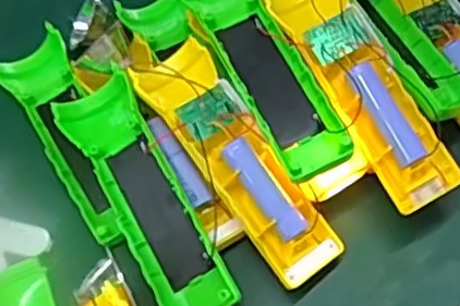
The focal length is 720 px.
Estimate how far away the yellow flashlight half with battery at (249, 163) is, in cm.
42.0
